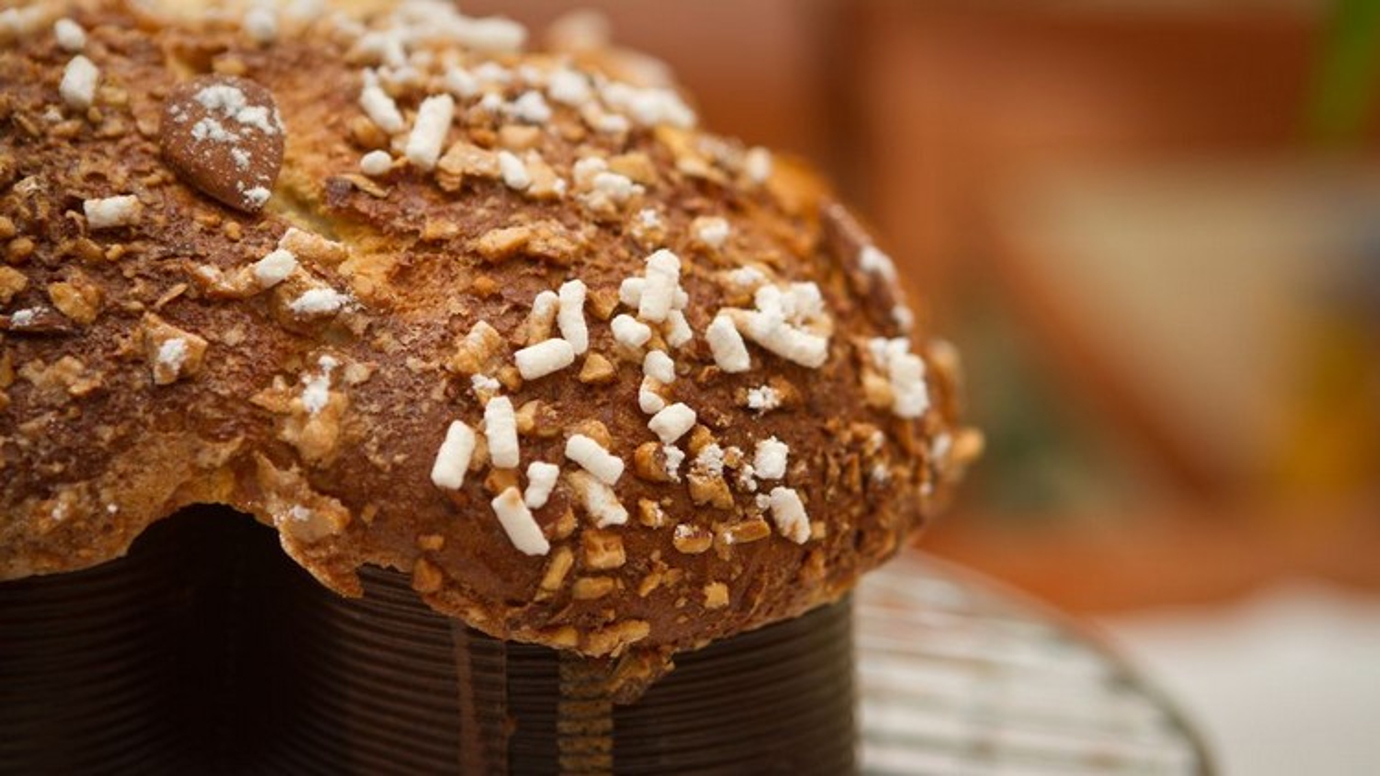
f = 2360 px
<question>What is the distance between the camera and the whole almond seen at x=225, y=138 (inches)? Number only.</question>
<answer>13.0</answer>
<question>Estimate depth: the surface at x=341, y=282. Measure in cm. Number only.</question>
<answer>32.2</answer>
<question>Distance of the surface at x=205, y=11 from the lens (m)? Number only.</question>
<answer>0.359</answer>
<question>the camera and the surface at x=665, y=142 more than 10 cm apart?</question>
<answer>yep</answer>
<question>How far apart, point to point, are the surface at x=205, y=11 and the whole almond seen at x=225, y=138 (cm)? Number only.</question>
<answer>3.9</answer>
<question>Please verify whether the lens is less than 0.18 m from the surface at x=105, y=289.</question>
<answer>nope</answer>
